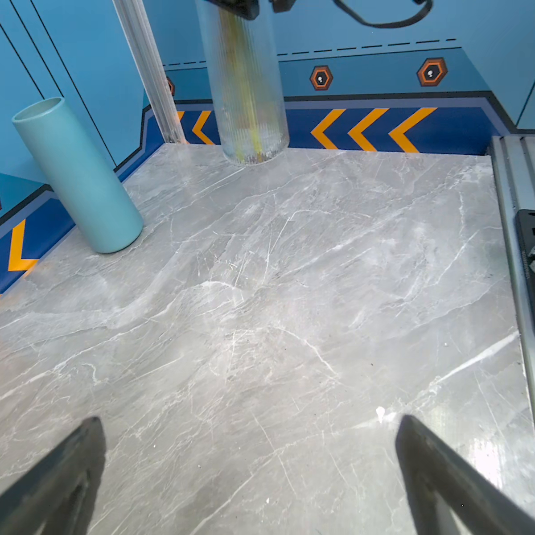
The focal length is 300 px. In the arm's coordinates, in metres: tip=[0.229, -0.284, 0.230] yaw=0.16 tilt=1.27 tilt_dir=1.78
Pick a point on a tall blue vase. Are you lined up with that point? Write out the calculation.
Tall blue vase: at (82, 179)
Going straight down, the gripper lands at: (295, 531)
Error right in the image ~ -0.254 m
Error up in the image ~ 0.359 m
Image right, in the arm's axes = (cos(yaw), sin(yaw)) = (cos(0.16), sin(0.16)) = (0.987, 0.159)
Image up, in the arm's axes = (-sin(yaw), cos(yaw)) = (-0.159, 0.987)
Move = error right * image right + error up * image up = -0.254 * (0.987, 0.159) + 0.359 * (-0.159, 0.987) = (-0.308, 0.314) m
Target = tip + move = (0.229, -0.284) + (-0.308, 0.314) = (-0.079, 0.030) m
Distance to move = sqrt((-0.308)**2 + 0.314**2) = 0.440 m
Lined up (within 0.02 m)? 0.440 >= 0.02, so no
